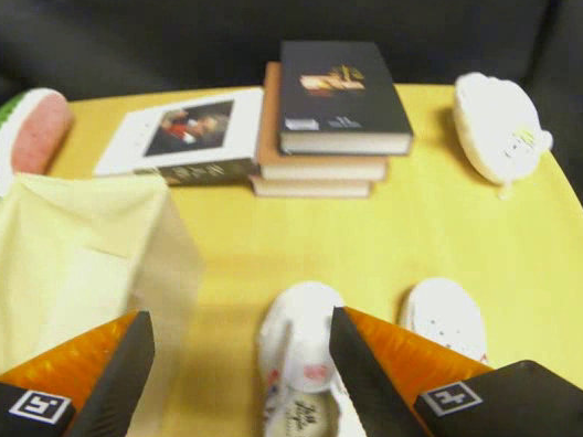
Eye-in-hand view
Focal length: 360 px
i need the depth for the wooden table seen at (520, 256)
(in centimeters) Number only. 41.3
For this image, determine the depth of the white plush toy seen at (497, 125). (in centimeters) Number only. 44.2
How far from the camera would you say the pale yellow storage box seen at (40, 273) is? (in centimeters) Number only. 35.7
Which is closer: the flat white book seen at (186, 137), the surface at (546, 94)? flat white book seen at (186, 137)
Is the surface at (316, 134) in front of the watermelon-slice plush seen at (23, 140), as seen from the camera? yes
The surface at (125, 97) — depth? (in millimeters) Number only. 712
